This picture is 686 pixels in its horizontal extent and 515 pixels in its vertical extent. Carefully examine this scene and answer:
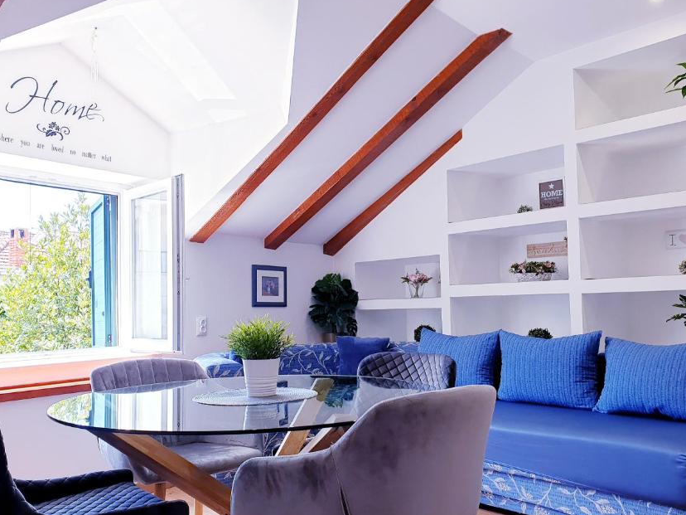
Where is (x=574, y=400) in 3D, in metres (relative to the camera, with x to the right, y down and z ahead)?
(1.25, 0.77, 3.43)

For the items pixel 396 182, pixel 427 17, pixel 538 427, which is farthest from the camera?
pixel 396 182

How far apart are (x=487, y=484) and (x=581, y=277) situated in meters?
1.47

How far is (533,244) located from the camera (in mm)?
4822

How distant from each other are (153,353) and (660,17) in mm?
3709

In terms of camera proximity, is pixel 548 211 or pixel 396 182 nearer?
pixel 548 211

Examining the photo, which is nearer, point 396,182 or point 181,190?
point 181,190

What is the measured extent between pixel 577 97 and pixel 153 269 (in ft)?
9.79

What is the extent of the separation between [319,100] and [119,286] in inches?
78.5

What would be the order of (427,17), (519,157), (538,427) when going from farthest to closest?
(519,157) → (427,17) → (538,427)

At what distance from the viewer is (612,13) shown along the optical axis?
3647mm

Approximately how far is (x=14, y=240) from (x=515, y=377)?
3957mm

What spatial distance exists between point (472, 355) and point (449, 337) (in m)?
0.28

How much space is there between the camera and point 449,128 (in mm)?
4785

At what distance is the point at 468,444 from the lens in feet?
5.64

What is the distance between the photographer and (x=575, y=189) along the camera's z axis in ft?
13.3

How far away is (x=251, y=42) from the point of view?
369 centimetres

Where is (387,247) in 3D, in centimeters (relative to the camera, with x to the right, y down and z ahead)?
(37, -8, 536)

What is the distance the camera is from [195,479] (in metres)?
2.13

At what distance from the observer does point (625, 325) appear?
4260 millimetres

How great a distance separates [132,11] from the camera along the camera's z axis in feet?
12.2

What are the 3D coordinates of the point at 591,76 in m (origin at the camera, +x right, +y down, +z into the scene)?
(1.61, -1.17, 4.18)

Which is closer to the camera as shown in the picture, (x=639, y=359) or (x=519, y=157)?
(x=639, y=359)
